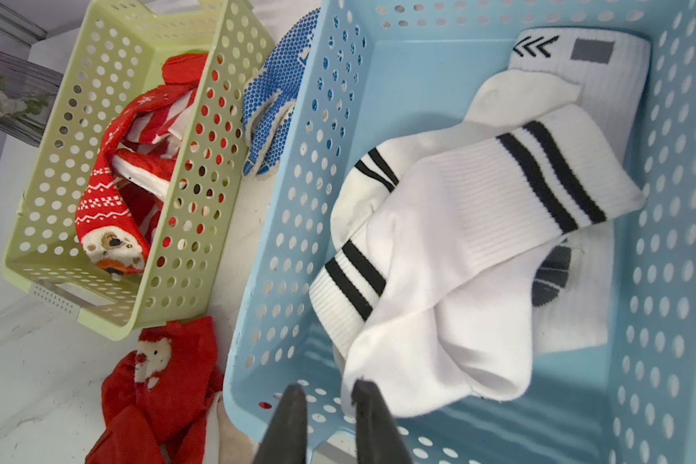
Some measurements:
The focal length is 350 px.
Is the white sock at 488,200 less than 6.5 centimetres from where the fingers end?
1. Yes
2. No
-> 2
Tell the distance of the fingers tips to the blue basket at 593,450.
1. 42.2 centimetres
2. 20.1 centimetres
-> 2
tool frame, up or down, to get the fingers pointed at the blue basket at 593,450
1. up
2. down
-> 2
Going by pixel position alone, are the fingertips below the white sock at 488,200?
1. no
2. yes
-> 2
